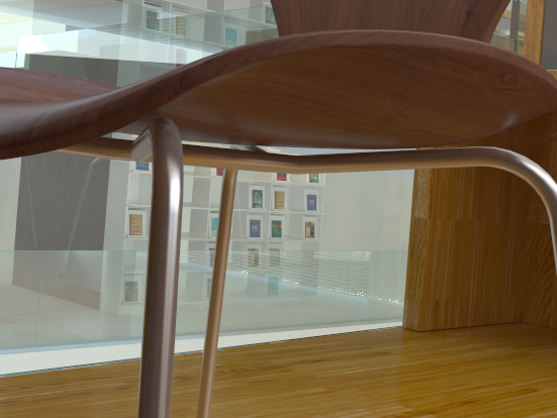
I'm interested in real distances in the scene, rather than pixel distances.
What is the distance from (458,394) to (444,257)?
0.69m

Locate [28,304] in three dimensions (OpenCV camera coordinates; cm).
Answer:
(-39, 15, 138)

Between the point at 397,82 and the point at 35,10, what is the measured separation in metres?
1.07

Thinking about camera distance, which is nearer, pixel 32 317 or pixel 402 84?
pixel 402 84

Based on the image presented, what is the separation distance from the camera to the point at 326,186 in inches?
75.4

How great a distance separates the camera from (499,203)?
2.32 m

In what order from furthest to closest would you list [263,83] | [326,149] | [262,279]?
[326,149], [262,279], [263,83]

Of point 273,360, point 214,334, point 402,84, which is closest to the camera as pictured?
point 402,84

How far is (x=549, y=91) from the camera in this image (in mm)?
457

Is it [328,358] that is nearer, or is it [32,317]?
[32,317]

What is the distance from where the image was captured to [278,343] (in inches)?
72.0

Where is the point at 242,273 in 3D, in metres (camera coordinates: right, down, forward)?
(-0.07, 0.12, 1.74)

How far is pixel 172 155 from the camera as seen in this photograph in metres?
0.34

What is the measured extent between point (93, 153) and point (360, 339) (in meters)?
1.51

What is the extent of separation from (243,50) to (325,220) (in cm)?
160

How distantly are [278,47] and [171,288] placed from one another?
99mm

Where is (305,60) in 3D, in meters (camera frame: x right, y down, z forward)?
(0.01, -0.06, 0.35)

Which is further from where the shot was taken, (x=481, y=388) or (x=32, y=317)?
(x=481, y=388)

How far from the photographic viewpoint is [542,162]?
241 centimetres

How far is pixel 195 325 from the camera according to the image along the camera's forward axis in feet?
5.43

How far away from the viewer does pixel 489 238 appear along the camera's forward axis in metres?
2.30

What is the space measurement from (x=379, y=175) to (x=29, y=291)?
3.09 feet

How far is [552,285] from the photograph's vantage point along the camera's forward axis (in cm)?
238
